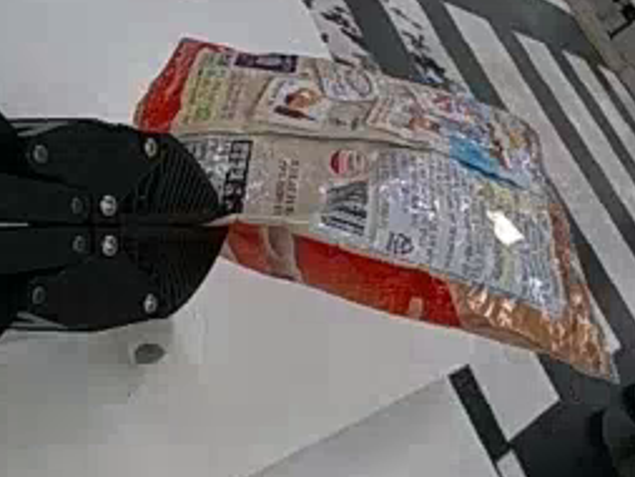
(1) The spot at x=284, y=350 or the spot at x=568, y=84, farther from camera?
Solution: Out of the spot at x=284, y=350 and the spot at x=568, y=84, the one further from the camera is the spot at x=568, y=84.
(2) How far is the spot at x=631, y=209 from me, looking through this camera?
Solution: In camera coordinates, the spot at x=631, y=209 has a depth of 11.4ft.
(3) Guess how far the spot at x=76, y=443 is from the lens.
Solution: The camera sees the spot at x=76, y=443 at a depth of 1.0ft.
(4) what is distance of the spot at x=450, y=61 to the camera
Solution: Along the camera's viewing axis, the spot at x=450, y=61 is 9.4ft out.
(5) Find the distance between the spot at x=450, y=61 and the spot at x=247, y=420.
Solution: The Euclidean distance from the spot at x=450, y=61 to the spot at x=247, y=420 measures 9.3ft.
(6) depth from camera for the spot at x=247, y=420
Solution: The distance between the lens and the spot at x=247, y=420 is 1.2ft.
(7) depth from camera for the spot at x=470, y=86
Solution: The distance between the lens and the spot at x=470, y=86 is 9.4ft.
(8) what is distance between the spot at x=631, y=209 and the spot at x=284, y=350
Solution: In the real scene, the spot at x=631, y=209 and the spot at x=284, y=350 are separated by 12.4ft, point to point.
